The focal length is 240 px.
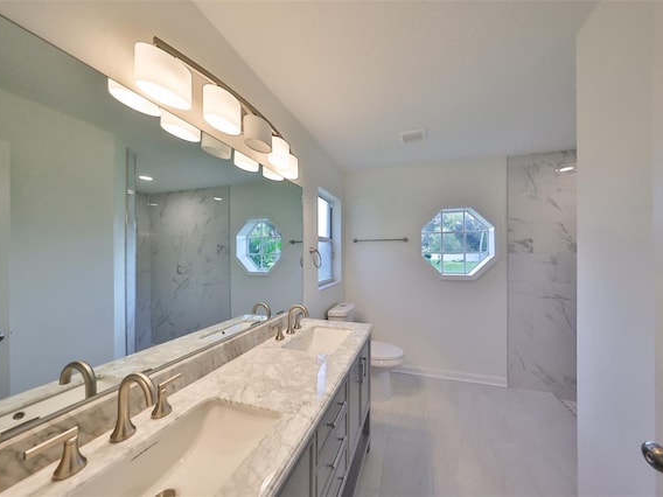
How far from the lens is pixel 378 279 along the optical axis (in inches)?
113

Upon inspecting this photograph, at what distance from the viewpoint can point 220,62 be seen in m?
1.20

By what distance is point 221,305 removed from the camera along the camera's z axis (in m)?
1.29

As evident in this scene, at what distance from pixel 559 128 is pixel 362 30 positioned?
6.12 feet

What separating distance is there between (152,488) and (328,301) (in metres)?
1.90

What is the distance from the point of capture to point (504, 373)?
2.39 m

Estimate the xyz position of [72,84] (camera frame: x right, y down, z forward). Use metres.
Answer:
(-0.73, -0.47, 0.75)

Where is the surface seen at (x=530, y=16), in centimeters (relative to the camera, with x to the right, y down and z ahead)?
(89, -103, 103)

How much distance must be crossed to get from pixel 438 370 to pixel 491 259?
1332 millimetres

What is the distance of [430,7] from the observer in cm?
101

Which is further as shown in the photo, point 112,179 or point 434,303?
point 434,303

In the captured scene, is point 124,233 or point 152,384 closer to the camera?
point 152,384

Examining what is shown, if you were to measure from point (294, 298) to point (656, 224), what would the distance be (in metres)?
1.73

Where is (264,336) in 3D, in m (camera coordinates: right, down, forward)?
(-0.38, 0.52, 1.46)

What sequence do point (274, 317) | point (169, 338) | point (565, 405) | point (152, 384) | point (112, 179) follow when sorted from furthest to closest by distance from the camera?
1. point (565, 405)
2. point (274, 317)
3. point (169, 338)
4. point (112, 179)
5. point (152, 384)

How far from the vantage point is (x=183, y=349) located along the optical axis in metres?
1.04

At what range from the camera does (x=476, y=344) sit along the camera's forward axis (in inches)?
97.8

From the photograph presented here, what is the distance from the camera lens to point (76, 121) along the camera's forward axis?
75 cm

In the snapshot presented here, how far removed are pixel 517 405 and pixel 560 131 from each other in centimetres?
241

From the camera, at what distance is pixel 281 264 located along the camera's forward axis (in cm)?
173

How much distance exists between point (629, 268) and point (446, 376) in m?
2.24

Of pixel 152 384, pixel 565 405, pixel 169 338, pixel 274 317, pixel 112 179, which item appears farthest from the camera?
pixel 565 405

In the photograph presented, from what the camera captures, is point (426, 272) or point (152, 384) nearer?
point (152, 384)
